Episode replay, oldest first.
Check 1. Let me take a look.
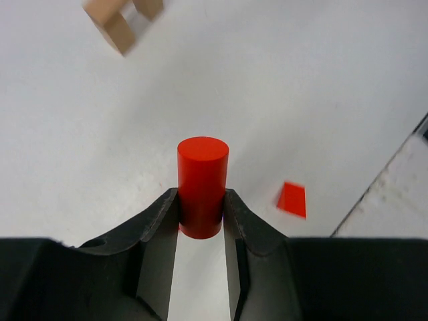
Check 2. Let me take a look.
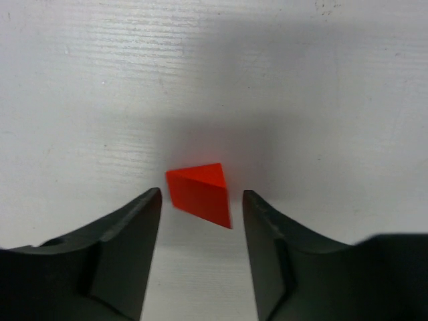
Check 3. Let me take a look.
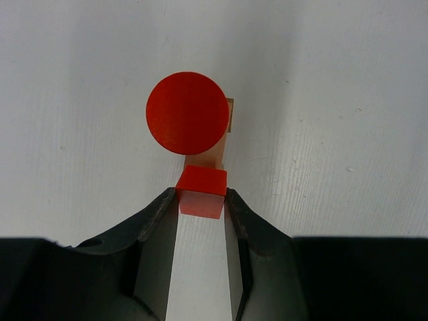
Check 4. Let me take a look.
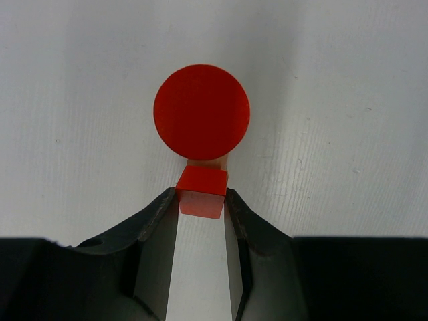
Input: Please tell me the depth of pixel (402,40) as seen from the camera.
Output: 0.209 m
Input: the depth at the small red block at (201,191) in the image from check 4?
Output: 0.133 m
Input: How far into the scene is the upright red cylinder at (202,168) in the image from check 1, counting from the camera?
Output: 0.113 m
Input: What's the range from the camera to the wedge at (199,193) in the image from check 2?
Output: 0.148 m
